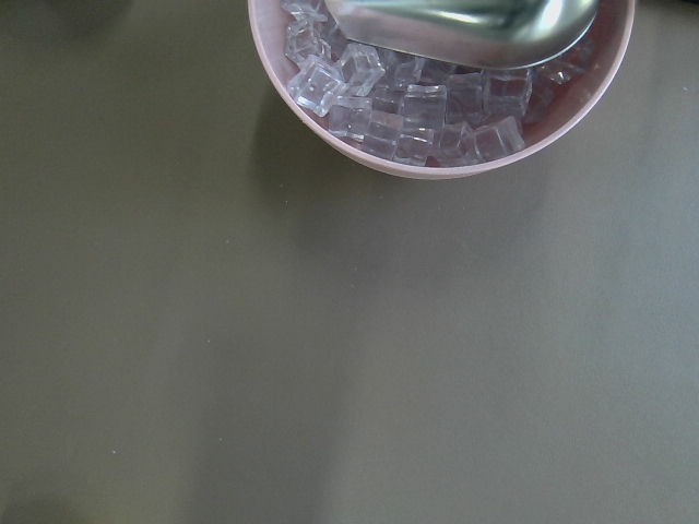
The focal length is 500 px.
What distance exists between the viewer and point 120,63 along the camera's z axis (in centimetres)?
36.5

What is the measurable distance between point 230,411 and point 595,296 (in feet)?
0.835

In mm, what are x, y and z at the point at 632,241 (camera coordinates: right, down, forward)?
(190, -13, 339)

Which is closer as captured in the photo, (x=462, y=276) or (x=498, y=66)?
(x=498, y=66)

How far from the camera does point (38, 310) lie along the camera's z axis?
34.7 cm

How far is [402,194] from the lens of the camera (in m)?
0.348

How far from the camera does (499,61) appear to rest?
269mm

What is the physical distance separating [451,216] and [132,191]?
22.3 centimetres

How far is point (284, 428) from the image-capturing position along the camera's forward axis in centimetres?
33.4

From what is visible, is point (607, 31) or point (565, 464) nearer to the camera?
point (607, 31)

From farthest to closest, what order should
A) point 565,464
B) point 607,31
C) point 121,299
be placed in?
1. point 121,299
2. point 565,464
3. point 607,31

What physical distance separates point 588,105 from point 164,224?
0.272 m

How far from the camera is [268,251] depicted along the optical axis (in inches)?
13.65

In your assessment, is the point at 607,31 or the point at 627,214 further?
the point at 627,214

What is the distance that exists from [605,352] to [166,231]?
1.006 feet

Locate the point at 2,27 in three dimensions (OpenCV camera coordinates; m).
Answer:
(-0.258, -0.172, 0.371)

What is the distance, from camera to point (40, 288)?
0.349 meters

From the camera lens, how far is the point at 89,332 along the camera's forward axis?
0.345m

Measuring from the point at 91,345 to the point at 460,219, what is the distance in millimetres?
266

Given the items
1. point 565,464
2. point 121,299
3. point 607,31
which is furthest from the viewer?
point 121,299

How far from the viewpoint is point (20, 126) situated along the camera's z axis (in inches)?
14.27

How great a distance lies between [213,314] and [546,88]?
25.5cm

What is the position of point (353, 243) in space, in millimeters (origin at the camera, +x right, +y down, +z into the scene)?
(2, -11, 346)
